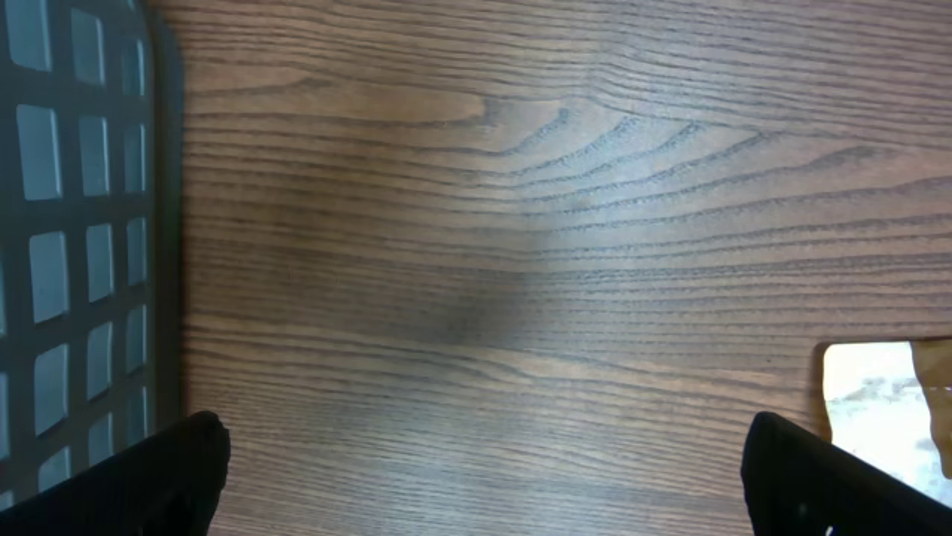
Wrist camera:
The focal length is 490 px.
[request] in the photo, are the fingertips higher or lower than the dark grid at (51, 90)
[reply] In the photo, the fingertips appear lower than the dark grid at (51, 90).
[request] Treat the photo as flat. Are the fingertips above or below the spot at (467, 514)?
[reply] The fingertips appear above the spot at (467, 514) in the photo.
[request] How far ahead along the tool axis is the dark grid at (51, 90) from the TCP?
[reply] Estimated 0.076 metres.
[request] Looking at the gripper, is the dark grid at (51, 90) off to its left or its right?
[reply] Left for the dark grid at (51, 90).
